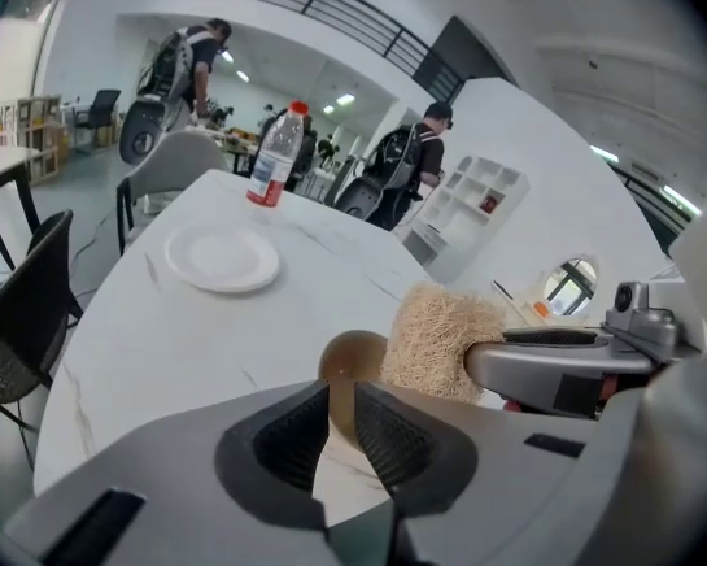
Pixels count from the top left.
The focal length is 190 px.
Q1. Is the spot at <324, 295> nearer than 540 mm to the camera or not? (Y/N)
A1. Y.

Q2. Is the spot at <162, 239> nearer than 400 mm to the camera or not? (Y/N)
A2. Y.

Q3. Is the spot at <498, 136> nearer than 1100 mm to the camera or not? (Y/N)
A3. N.

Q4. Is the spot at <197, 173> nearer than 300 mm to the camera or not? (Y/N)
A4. N.

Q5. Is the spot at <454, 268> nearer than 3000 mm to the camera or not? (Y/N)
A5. Y.

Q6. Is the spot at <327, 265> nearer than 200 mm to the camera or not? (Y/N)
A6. N.

